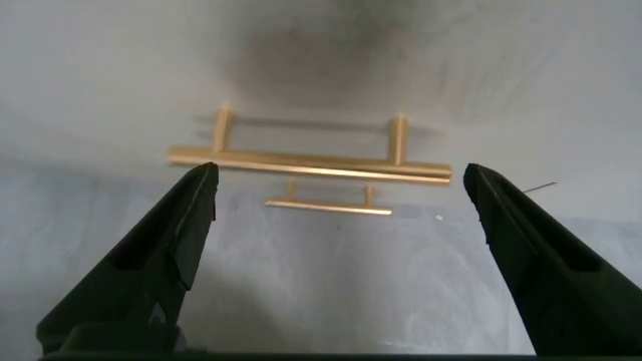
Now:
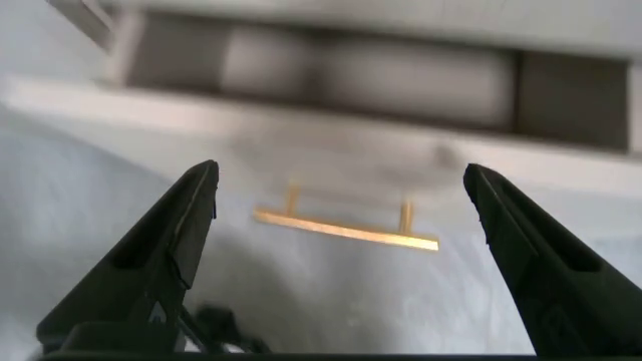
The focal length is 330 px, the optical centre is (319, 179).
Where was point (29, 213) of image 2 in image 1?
out of view
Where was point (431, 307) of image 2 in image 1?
[439, 325]
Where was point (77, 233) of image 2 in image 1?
[22, 267]
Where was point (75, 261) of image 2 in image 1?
[21, 300]
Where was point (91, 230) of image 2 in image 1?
[38, 262]
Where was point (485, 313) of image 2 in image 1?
[501, 328]
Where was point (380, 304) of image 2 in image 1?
[378, 326]
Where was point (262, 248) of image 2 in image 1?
[236, 270]
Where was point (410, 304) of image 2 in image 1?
[414, 324]
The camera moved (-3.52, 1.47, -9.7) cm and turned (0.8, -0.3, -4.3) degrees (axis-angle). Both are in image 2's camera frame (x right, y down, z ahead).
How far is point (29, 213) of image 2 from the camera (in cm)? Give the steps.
Same point in image 1: out of view, so can't triangulate
Depth by eye ≈ 71.6 cm
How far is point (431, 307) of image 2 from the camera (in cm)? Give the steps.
Same point in image 1: (439, 325)
Lens distortion: small
Without the rotation = (439, 325) rotated by (-0.8, 0.3, 4.3) degrees = (430, 340)
Parallax in y = 340 − 307 = 33 px
Pixels from centre = 340 − 179 = 161 px
Depth = (focal length × move down − pixels from centre × move ahead) ÷ parallax = (330 × 1.47 − 161 × (-9.7)) ÷ 33 = (485.1 − (-1561.7)) ÷ 33 = 2046.8 ÷ 33 = 62.0 cm
